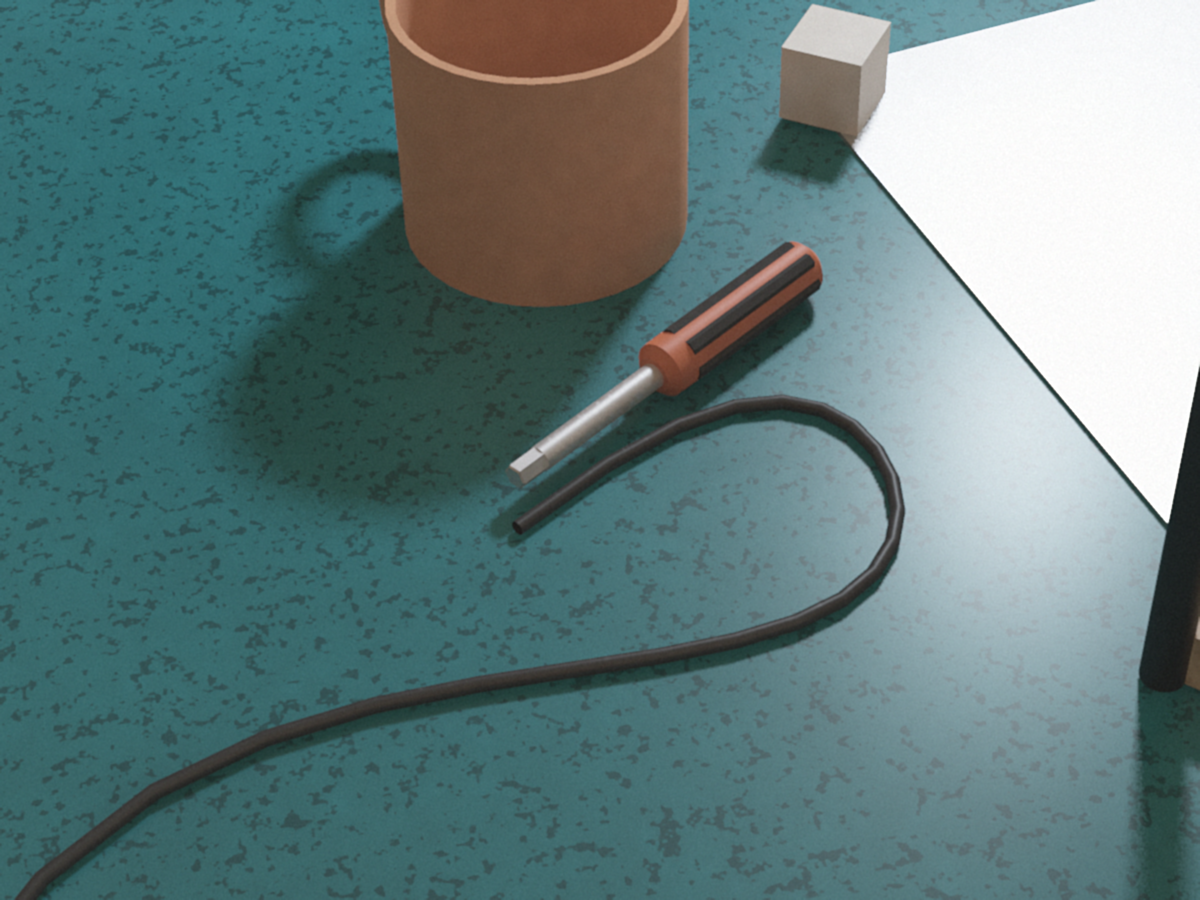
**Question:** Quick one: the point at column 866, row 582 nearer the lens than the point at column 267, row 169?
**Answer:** Yes.

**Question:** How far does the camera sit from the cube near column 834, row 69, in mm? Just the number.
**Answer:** 776

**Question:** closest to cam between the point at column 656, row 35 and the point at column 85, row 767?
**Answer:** point at column 85, row 767

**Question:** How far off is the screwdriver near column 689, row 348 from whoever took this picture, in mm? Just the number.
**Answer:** 691

